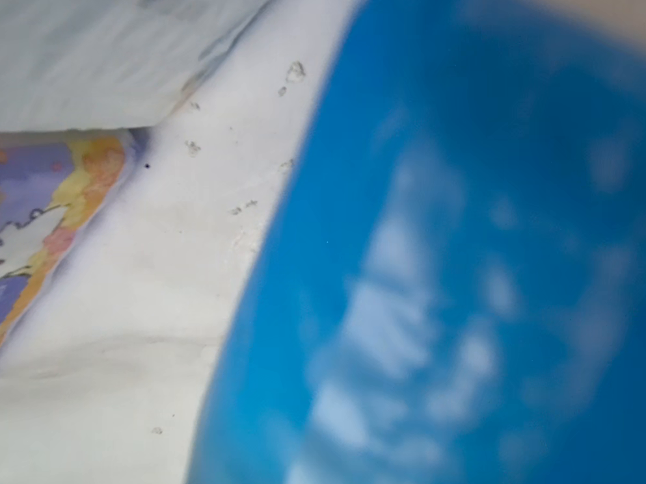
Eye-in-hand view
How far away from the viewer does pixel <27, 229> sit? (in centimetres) 12.8 cm.
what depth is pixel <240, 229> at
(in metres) 0.139 m.
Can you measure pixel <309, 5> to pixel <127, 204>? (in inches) 3.2 in.
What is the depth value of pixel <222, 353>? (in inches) 5.8 in.
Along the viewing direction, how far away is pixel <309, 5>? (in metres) 0.113 m.
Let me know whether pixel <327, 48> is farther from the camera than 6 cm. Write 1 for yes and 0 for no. 1
